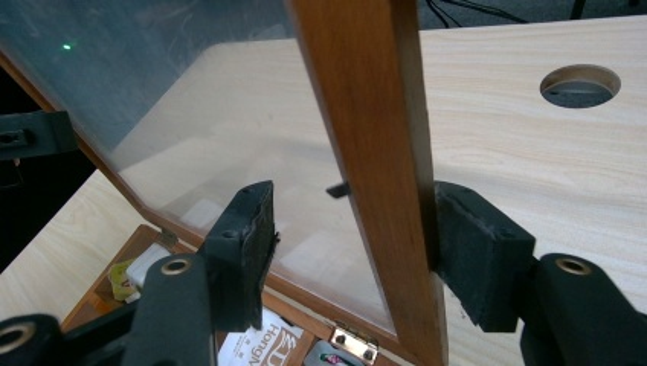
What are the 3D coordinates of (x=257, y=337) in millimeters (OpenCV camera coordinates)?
(-39, 91, 195)

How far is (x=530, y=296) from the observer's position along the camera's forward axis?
6.7 cm

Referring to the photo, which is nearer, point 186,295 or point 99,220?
point 186,295

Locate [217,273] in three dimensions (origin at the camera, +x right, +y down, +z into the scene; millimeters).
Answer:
(-22, 19, 69)

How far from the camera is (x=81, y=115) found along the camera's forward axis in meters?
0.212

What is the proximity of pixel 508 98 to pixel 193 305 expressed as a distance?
0.297 metres

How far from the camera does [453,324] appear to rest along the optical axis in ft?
0.643

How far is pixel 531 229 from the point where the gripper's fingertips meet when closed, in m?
0.160

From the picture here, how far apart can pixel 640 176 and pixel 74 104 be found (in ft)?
1.163

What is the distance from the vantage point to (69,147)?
0.634 ft

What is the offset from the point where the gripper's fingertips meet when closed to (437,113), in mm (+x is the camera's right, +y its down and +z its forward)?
(93, -68, 184)

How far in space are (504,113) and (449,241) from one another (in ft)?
0.751

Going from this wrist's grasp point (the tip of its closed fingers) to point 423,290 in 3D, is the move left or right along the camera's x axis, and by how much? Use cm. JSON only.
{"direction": "right", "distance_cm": 1.8}

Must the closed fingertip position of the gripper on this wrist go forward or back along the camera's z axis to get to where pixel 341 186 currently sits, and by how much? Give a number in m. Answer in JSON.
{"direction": "back", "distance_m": 0.032}

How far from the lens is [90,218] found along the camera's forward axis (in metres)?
0.417

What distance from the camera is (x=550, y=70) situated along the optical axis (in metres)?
0.276

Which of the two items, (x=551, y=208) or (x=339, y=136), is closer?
(x=339, y=136)

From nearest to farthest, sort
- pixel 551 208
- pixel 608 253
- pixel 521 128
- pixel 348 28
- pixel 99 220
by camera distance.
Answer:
pixel 348 28
pixel 608 253
pixel 551 208
pixel 521 128
pixel 99 220

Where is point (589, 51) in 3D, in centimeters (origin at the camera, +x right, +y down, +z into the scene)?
(22.1, -10.9, 27.2)

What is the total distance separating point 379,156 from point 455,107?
0.846ft

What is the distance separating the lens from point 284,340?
190 mm

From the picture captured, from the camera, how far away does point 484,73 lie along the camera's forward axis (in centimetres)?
30.2

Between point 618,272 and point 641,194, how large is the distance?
5.4 centimetres

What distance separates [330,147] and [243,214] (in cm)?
2.6

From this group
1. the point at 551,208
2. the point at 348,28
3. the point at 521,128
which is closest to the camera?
the point at 348,28

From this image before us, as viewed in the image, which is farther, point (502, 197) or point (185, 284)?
point (502, 197)

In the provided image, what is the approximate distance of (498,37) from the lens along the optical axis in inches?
12.70
